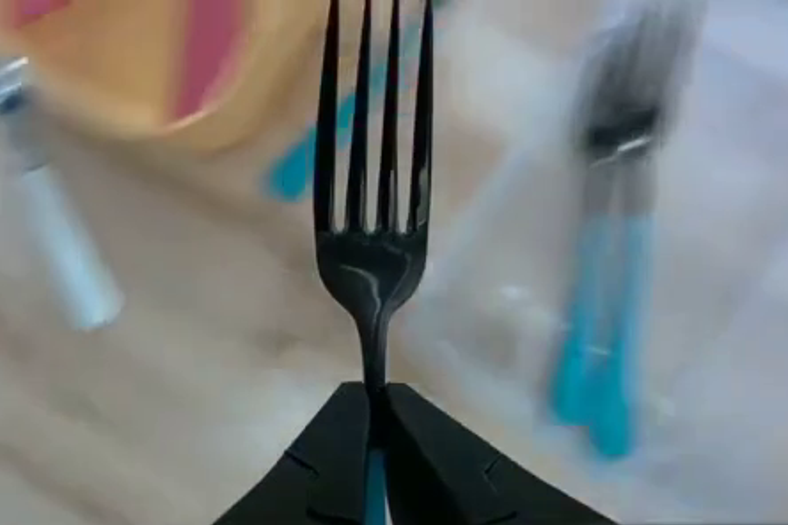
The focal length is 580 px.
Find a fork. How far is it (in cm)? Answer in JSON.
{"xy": [371, 258], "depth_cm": 10.9}
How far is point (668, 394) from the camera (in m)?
0.26
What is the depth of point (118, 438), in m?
0.29
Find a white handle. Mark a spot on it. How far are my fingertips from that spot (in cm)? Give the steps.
Where the fingertips would meet: pixel (387, 415), depth ≈ 10.9 cm
White handle: pixel (91, 295), depth ≈ 29.1 cm
Forward = object depth - fingertip depth = 29.1 - 10.9 = 18.2 cm
Right of the fingertips ≈ -13.1 cm
Down from the fingertips ≈ -2.9 cm
Distance = √(forward² + right² + down²) = √(18.2² + (-13.1)² + (-2.9)²) = 22.6 cm
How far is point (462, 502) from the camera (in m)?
0.07
